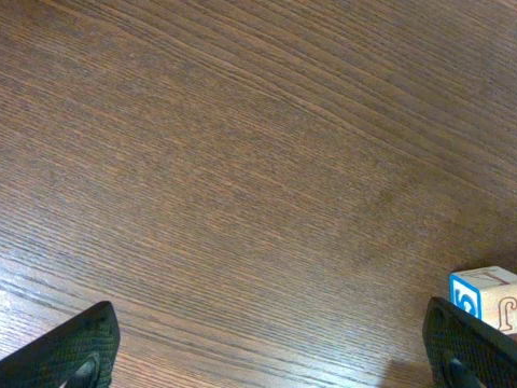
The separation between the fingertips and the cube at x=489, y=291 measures 15.6 cm.
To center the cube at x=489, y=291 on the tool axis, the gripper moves 12.1 cm right and 6.1 cm down.
